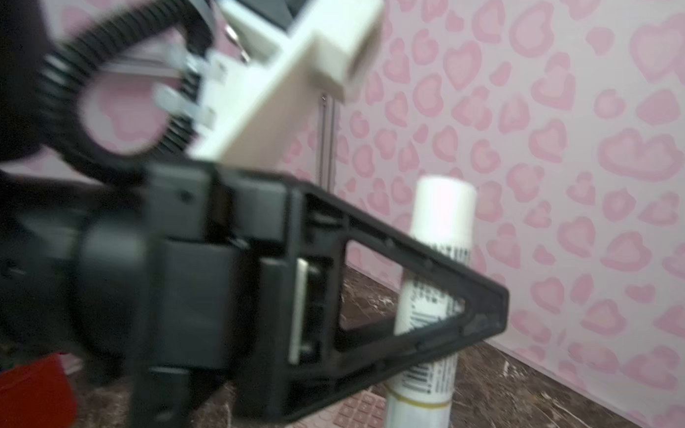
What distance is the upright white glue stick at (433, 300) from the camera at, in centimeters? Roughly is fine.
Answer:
Approximately 11 cm
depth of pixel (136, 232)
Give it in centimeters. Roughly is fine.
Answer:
Approximately 11 cm
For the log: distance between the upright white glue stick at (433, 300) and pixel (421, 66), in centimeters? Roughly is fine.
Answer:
Approximately 62 cm
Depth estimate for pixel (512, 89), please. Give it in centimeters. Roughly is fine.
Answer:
Approximately 54 cm
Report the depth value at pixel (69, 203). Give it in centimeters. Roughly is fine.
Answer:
Approximately 11 cm
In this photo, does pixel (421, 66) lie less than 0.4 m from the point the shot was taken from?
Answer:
No
